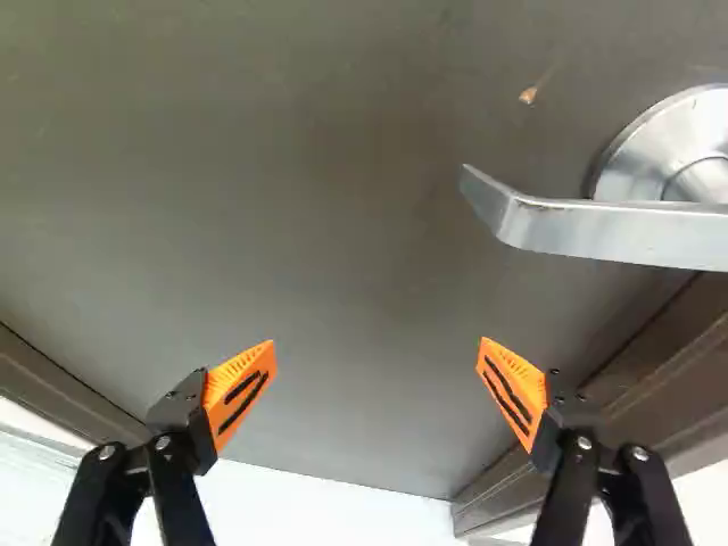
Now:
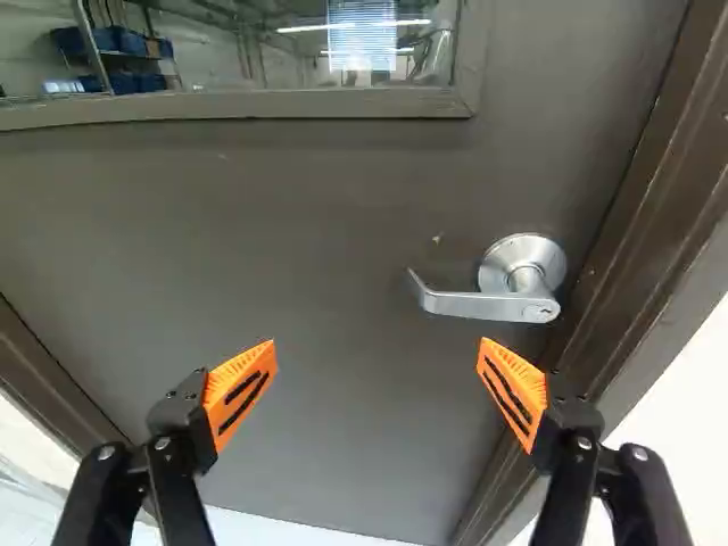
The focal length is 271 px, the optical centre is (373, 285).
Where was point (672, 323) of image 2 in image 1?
out of view
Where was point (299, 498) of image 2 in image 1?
[297, 458]
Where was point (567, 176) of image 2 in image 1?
out of view
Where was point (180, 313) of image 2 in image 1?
[98, 246]
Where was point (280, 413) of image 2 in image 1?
hidden
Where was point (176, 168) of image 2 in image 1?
out of view
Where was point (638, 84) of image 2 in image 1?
out of view
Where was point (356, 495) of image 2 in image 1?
[359, 459]
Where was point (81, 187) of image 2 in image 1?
out of view
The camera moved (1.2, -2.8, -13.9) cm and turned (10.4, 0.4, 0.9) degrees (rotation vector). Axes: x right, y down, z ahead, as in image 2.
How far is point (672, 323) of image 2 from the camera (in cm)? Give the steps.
Match in image 1: out of view, so can't triangulate
Depth ≈ 20.3 cm
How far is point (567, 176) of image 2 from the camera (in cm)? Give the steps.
Match in image 1: out of view, so can't triangulate
Depth ≈ 23.5 cm
